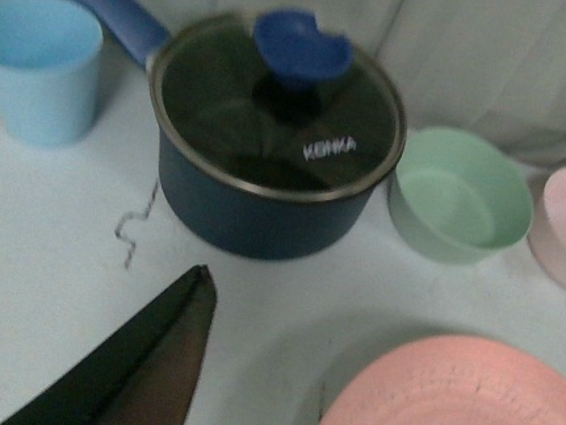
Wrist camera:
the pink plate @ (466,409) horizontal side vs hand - Right.
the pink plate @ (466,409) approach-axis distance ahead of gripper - 5.2 inches.
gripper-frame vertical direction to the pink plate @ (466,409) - Down.
